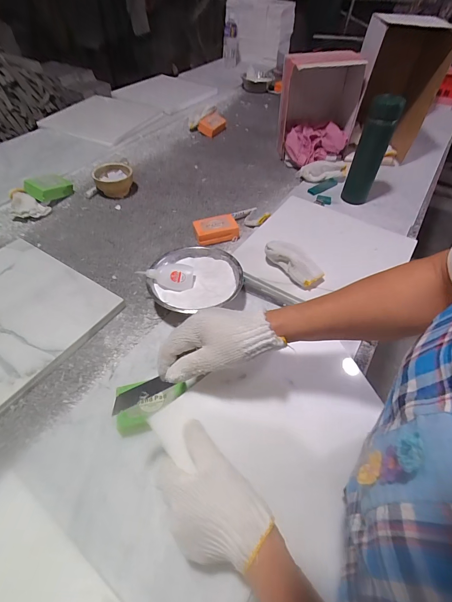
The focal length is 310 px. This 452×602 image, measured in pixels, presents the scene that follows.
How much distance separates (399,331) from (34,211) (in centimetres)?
76.5

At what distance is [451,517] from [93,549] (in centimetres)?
34.8

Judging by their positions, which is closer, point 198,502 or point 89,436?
point 198,502

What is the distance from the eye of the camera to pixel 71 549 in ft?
1.086

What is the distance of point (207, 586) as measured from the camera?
322mm

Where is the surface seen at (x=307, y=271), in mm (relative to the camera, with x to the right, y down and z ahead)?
(147, -54, 559)

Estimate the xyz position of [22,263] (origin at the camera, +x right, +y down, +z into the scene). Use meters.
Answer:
(-0.393, -0.072, 0.601)

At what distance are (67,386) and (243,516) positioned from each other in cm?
32.0

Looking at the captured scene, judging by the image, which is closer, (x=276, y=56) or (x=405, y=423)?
(x=405, y=423)

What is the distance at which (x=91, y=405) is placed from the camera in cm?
44.2

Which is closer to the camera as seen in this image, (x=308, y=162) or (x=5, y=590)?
(x=5, y=590)

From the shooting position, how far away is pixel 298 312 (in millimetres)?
339

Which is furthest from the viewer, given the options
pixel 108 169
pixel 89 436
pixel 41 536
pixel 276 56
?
pixel 276 56

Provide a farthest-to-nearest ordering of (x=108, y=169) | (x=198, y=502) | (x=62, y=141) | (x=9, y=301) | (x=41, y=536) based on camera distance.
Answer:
(x=62, y=141) > (x=108, y=169) > (x=9, y=301) > (x=41, y=536) > (x=198, y=502)

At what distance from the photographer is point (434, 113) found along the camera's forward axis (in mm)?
1202

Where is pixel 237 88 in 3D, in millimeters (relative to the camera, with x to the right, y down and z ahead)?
(50, -927, 1357)

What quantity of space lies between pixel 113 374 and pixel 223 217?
40.8cm

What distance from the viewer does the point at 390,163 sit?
93.7 centimetres

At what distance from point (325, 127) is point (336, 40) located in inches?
29.24

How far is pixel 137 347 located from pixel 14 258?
13.04 inches

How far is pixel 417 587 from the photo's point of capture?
0.500 feet

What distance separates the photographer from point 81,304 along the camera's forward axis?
0.550 meters

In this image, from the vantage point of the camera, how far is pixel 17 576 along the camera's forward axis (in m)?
0.316
